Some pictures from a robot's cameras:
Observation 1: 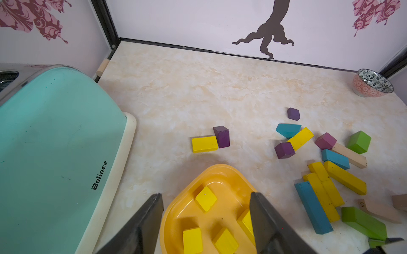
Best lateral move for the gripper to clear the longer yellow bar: left.
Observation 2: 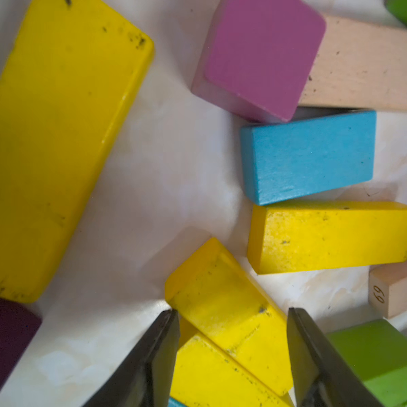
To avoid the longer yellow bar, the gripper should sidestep right.
